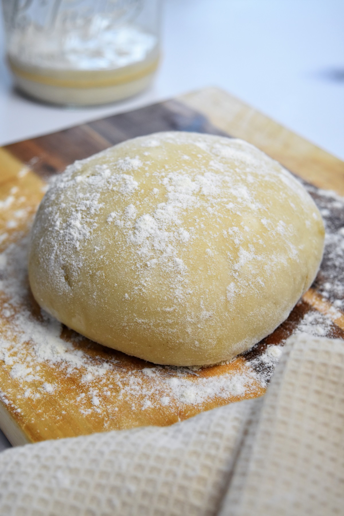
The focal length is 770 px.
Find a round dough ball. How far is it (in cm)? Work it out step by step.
Position in the image: (175, 247)
Edges: (31, 256), (322, 239)
Apparent span = √((322 - 31)² + (256 - 239)²) = 291 px
Actual span ≈ 17.5 cm
Distance from the camera = focal length · actual span / apparent span = 770 · 17.5 / 291 = 46.3 cm
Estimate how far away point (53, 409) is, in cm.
44.7
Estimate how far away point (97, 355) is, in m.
0.47
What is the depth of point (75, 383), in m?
0.46
